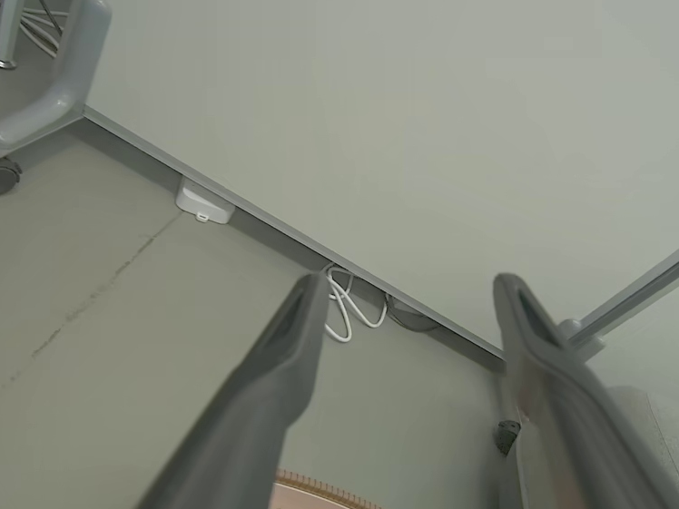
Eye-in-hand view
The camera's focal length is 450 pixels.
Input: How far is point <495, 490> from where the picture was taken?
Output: ~74.0 centimetres
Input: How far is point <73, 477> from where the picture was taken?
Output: ~48.4 centimetres
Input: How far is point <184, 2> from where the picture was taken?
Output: ~62.9 centimetres
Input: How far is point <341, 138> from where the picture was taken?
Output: ~69.4 centimetres
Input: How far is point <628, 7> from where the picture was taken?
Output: ~50.9 centimetres
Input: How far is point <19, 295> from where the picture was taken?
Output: ~58.1 centimetres
